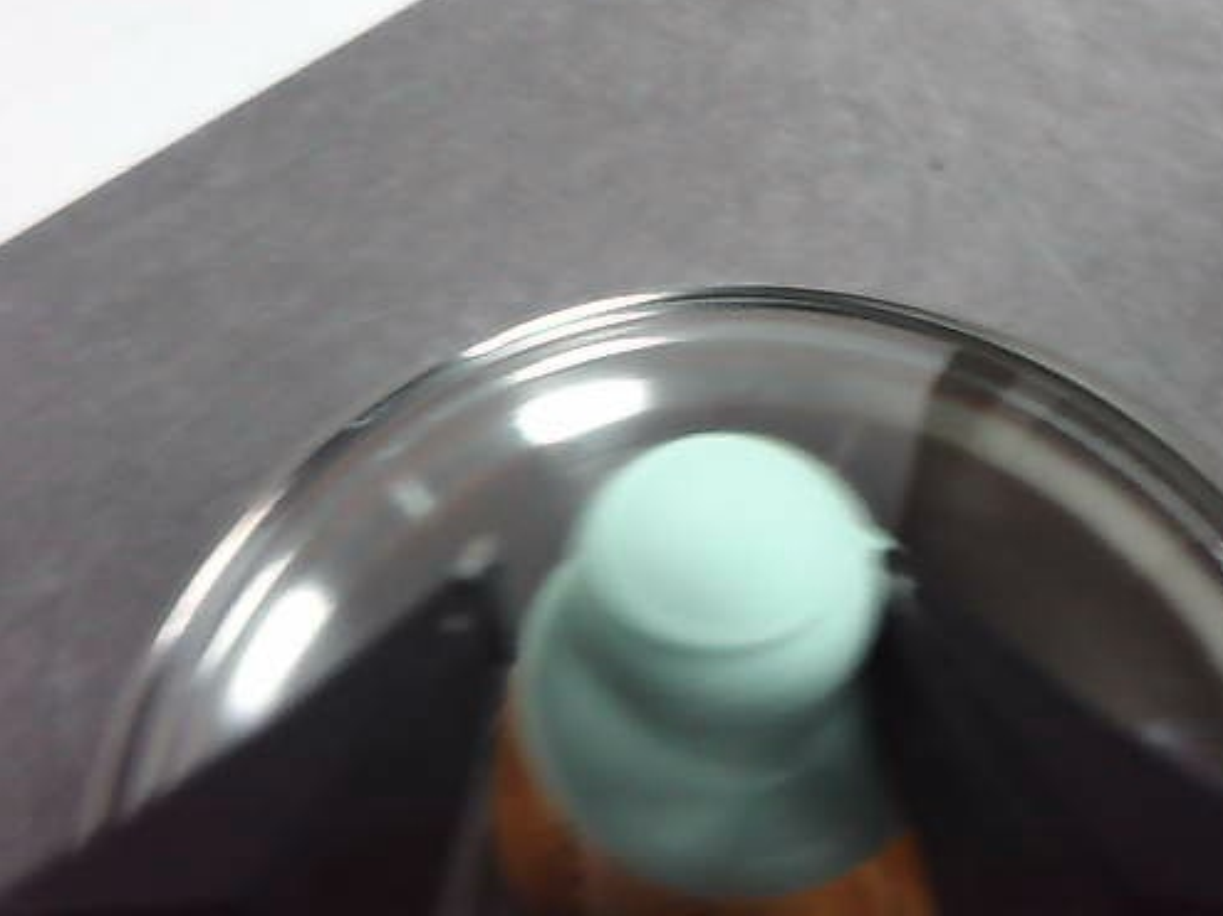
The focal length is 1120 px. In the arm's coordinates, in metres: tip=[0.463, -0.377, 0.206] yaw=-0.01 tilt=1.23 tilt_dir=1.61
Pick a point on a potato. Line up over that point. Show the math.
Potato: pixel (545, 845)
Spot straight below the gripper: (684, 549)
Error right in the picture ~ -0.018 m
Error up in the picture ~ -0.027 m
Picture right, in the arm's axes = (cos(yaw), sin(yaw)) = (cos(-0.01), sin(-0.01)) = (1.000, -0.010)
Picture up, in the arm's axes = (-sin(yaw), cos(yaw)) = (0.010, 1.000)
Move = error right * picture right + error up * picture up = -0.018 * (1.000, -0.010) + (-0.027) * (0.010, 1.000) = (-0.018, -0.027) m
Goal = tip + move = (0.463, -0.377) + (-0.018, -0.027) = (0.445, -0.404) m
Length of the move = sqrt((-0.018)**2 + (-0.027)**2) = 0.032 m
Lined up before the move (within 0.02 m)? 0.032 >= 0.02, so no
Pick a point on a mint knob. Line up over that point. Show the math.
Mint knob: pixel (719, 592)
Spot straight below the gripper: (684, 549)
Error right in the picture ~ 0.006 m
Error up in the picture ~ -0.022 m
Picture right, in the arm's axes = (cos(yaw), sin(yaw)) = (cos(-0.01), sin(-0.01)) = (1.000, -0.010)
Picture up, in the arm's axes = (-sin(yaw), cos(yaw)) = (0.010, 1.000)
Move = error right * picture right + error up * picture up = 0.006 * (1.000, -0.010) + (-0.022) * (0.010, 1.000) = (0.006, -0.022) m
Goal = tip + move = (0.463, -0.377) + (0.006, -0.022) = (0.469, -0.399) m
Length of the move = sqrt(0.006**2 + (-0.022)**2) = 0.023 m
Lined up before the move (within 0.02 m)? 0.023 >= 0.02, so no
